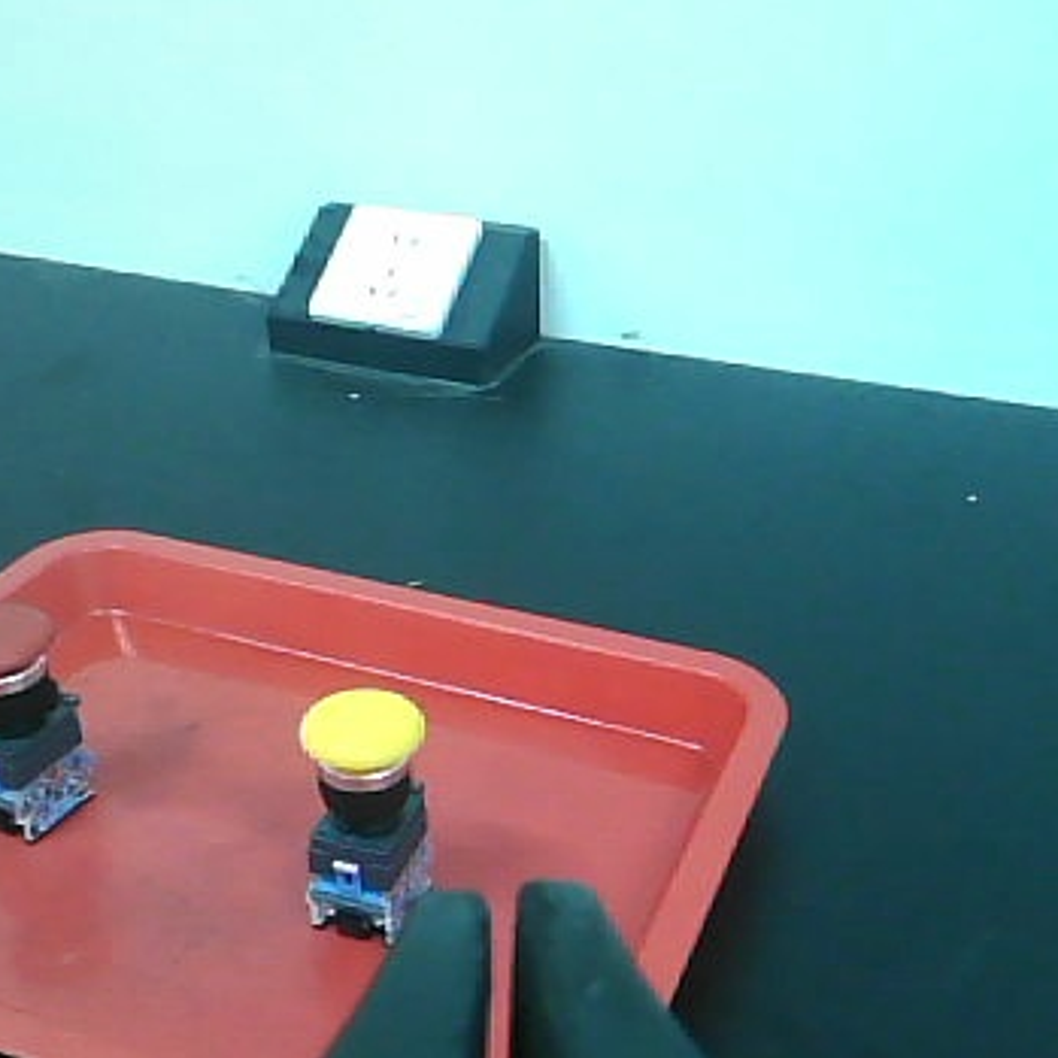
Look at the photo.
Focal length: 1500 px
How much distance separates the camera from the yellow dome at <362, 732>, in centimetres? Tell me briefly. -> Seen from the camera, the yellow dome at <362, 732> lies at a depth of 45.3cm.
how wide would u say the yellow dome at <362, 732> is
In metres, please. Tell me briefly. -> The estimated width of the yellow dome at <362, 732> is 0.038m.
